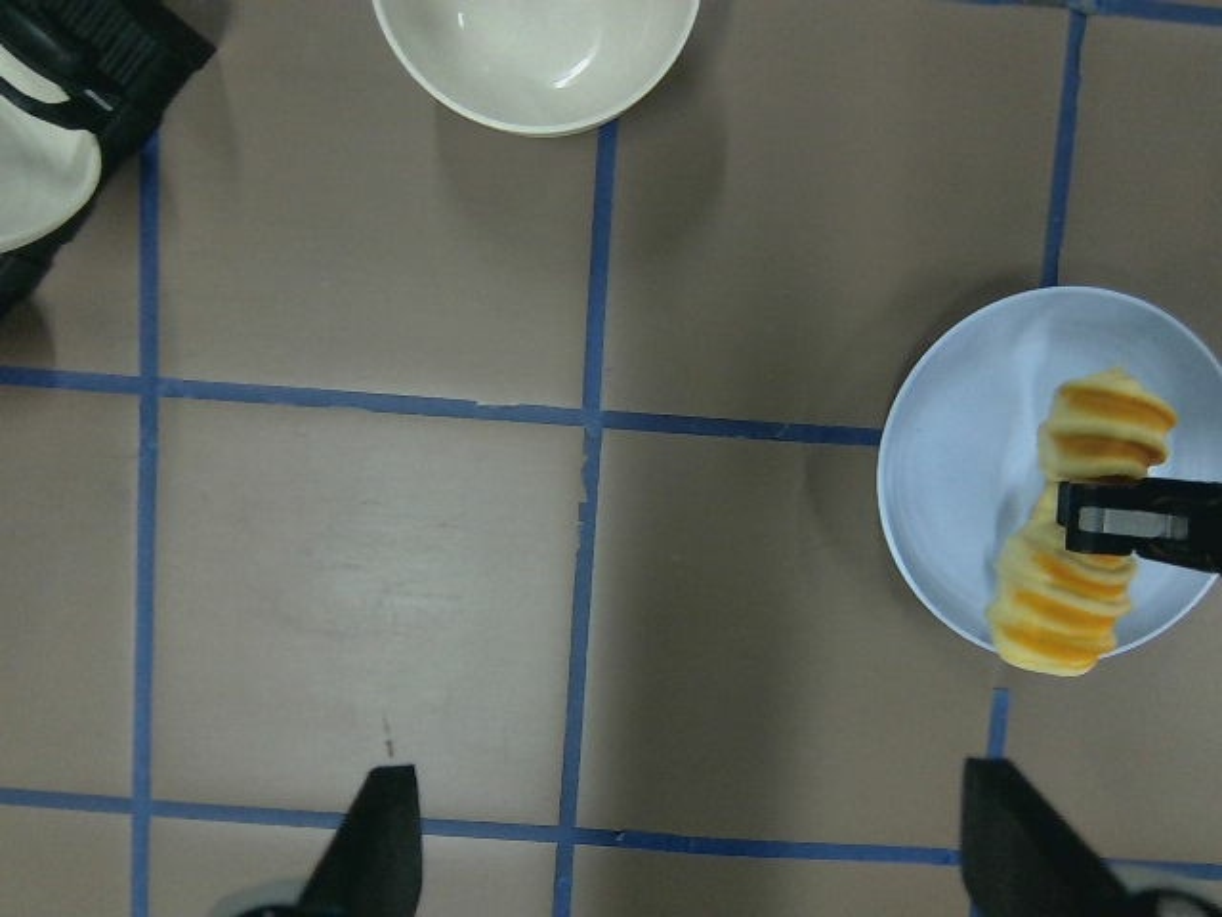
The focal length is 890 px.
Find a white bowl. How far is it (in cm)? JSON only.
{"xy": [537, 67], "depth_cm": 45.3}
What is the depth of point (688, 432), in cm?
48.3
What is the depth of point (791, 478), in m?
0.487
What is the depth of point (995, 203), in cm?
47.4
